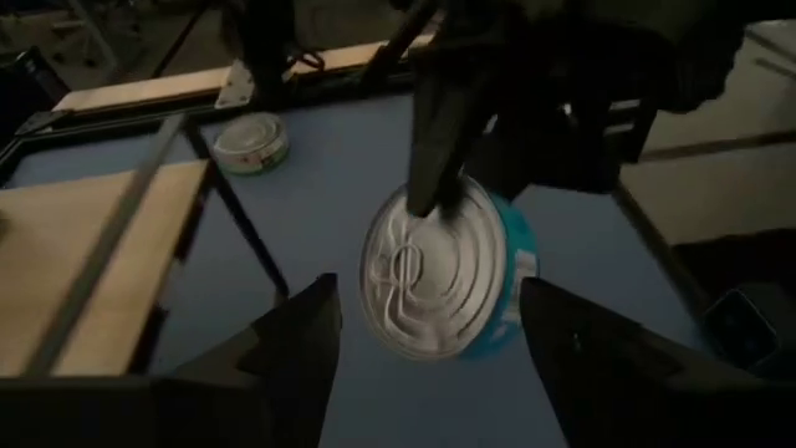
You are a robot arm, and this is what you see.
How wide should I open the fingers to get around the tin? 0.084 m or so.
